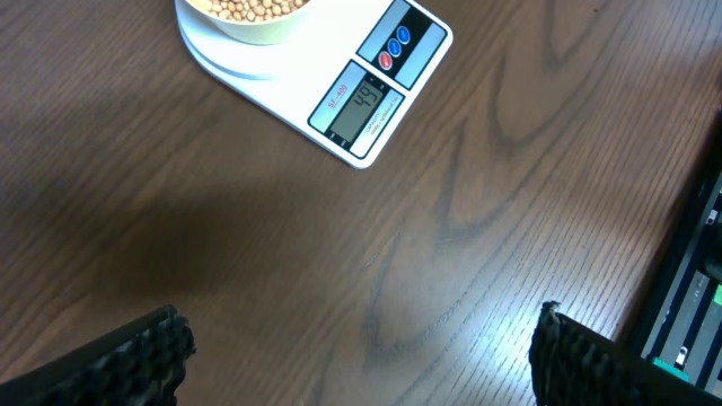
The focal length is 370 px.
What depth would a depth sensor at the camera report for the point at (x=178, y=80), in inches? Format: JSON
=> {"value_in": 12.5}
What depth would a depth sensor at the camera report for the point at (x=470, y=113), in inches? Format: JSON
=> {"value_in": 12.8}
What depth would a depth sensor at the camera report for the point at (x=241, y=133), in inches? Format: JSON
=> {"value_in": 12.3}
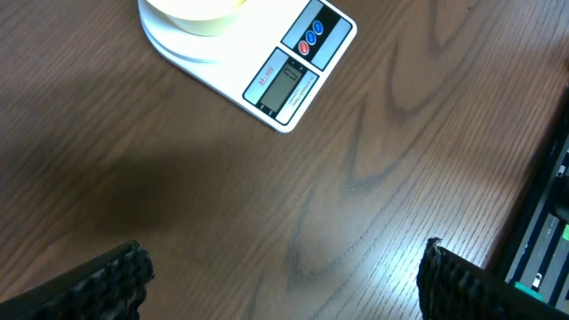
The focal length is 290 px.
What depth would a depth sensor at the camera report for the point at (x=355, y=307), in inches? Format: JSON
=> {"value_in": 11.2}
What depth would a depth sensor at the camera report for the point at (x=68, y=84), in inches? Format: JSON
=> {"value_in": 12.2}
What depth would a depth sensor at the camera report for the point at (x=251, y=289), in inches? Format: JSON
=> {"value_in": 11.2}
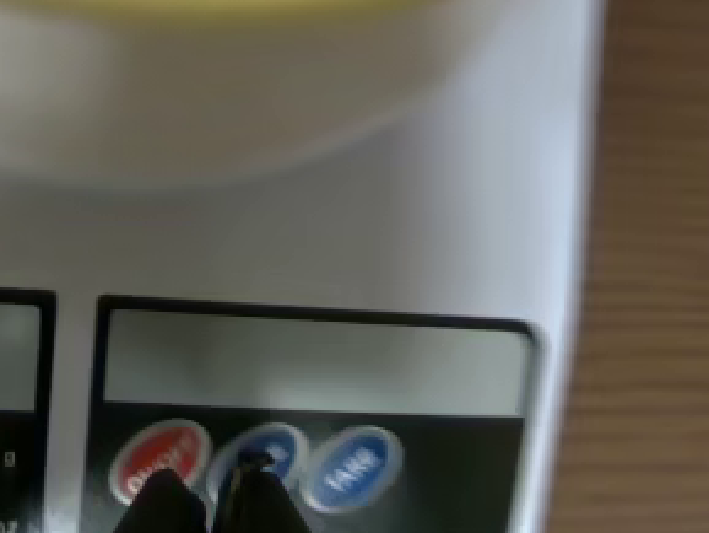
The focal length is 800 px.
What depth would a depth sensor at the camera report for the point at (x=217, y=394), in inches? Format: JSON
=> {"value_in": 4.4}
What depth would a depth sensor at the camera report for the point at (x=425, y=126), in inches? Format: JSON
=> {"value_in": 4.7}
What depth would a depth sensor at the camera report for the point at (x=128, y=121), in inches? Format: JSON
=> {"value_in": 3.9}
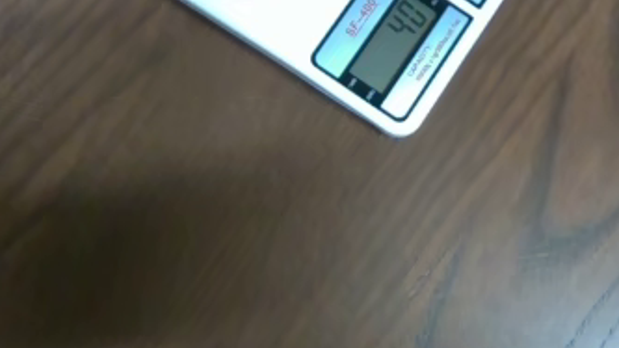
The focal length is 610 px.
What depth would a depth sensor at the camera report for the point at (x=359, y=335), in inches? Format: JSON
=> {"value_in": 11.5}
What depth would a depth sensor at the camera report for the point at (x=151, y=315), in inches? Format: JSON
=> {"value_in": 12.0}
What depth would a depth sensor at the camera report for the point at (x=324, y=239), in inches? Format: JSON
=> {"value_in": 11.9}
